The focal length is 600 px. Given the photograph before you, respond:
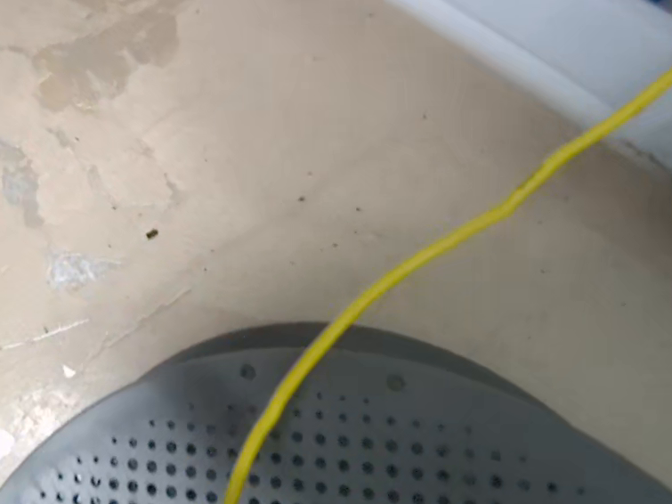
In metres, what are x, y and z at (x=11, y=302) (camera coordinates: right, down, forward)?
(-0.118, 0.019, 0.202)

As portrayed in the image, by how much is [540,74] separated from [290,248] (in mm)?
80

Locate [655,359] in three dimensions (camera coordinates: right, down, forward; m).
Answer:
(0.079, 0.026, 0.204)

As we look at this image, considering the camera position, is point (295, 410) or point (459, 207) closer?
point (295, 410)

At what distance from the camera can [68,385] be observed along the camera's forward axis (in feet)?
0.662

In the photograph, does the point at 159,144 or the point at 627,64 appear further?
the point at 159,144

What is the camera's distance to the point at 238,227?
203 millimetres

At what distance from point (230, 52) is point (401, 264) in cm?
8.6

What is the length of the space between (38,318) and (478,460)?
147mm

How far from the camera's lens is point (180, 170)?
0.666ft

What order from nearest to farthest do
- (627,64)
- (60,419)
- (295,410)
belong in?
(295,410) < (627,64) < (60,419)

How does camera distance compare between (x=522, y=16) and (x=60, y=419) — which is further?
(x=60, y=419)

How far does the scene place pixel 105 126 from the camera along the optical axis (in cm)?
20.3

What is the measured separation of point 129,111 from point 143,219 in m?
0.037

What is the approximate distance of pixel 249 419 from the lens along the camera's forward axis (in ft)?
0.446

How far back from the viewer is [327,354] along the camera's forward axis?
13.7 cm

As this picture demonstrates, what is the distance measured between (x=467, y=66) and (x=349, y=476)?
0.124 metres

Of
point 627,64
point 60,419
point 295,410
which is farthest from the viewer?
point 60,419

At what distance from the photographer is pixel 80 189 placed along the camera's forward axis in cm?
20.2

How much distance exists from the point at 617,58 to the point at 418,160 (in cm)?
5.6

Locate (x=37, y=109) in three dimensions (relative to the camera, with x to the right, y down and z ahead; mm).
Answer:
(-109, -50, 203)

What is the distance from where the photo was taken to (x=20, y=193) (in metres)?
0.202

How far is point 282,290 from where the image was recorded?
0.666 ft
